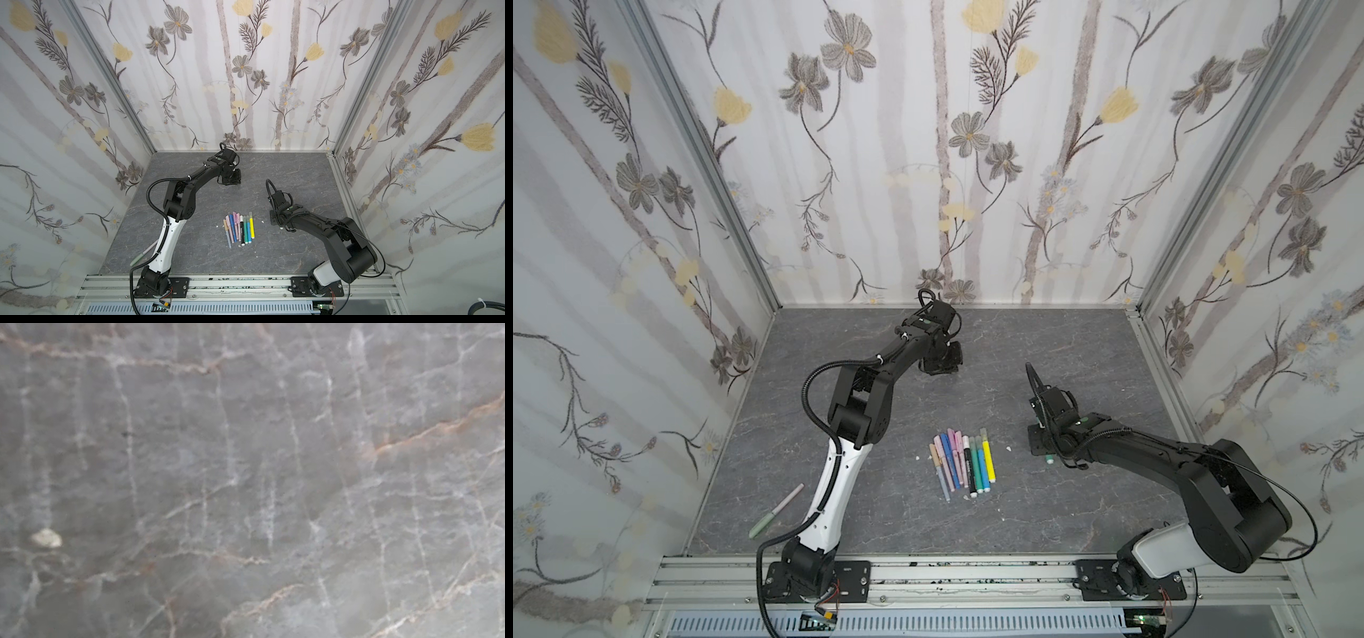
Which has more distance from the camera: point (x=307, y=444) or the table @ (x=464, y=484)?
table @ (x=464, y=484)

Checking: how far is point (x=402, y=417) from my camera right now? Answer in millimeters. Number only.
106

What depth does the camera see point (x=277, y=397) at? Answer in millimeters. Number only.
92

